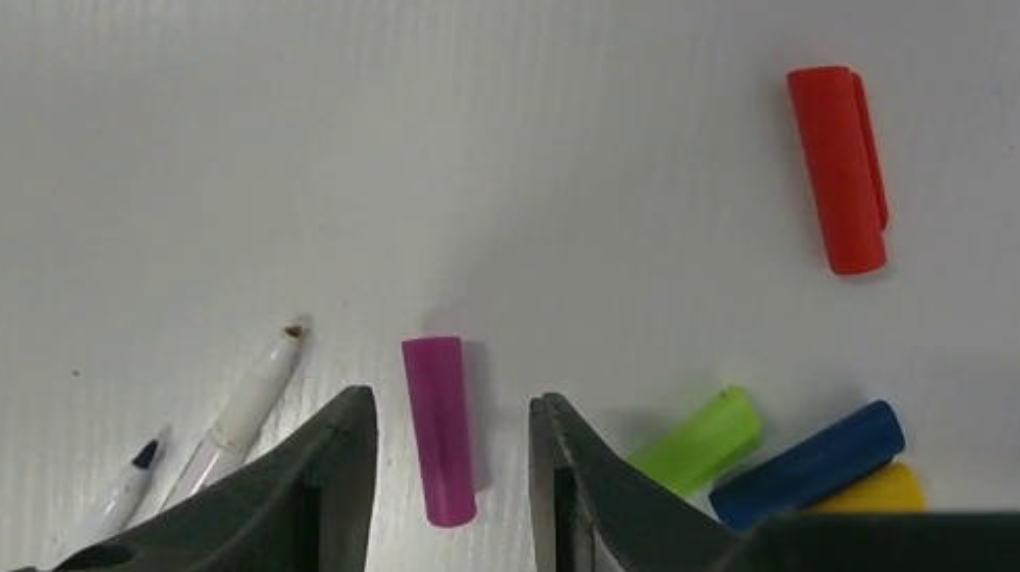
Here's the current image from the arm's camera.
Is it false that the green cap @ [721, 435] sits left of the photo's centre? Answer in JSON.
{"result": "yes"}
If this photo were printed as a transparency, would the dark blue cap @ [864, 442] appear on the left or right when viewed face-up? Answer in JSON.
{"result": "right"}
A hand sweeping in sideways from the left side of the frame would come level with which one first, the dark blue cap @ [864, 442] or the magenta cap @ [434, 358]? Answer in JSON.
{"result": "the magenta cap"}
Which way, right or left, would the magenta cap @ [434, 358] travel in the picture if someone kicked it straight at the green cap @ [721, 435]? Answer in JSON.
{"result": "right"}
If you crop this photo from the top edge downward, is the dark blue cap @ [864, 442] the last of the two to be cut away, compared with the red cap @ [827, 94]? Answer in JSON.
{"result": "yes"}
